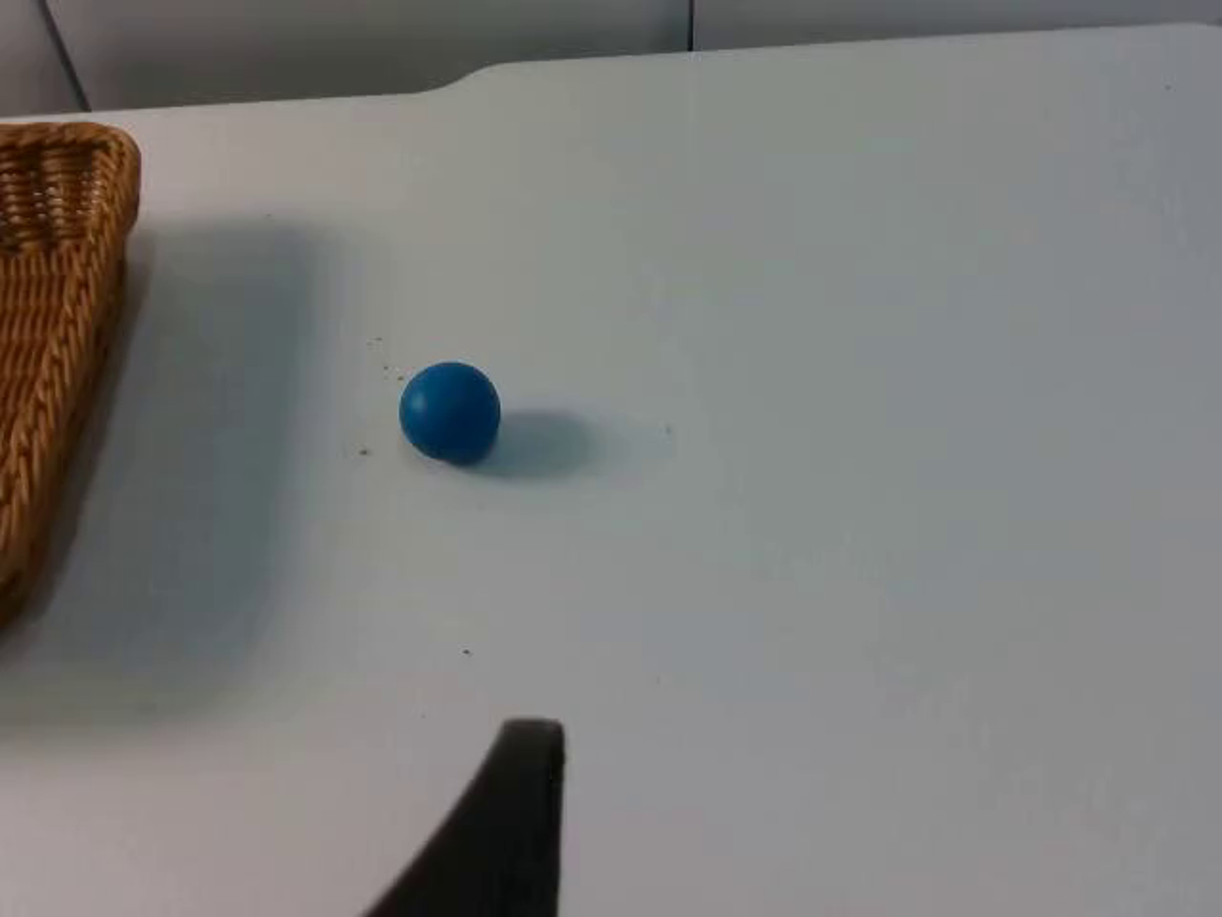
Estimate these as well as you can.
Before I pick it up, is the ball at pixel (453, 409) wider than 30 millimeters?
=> Yes
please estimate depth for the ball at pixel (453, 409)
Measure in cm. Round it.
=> 46
